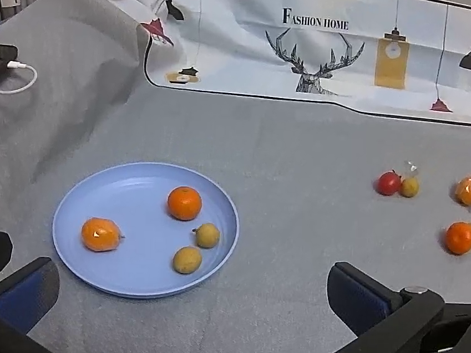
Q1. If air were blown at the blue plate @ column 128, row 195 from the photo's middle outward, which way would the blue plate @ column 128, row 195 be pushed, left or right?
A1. Left

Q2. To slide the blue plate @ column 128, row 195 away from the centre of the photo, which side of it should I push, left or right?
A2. Right

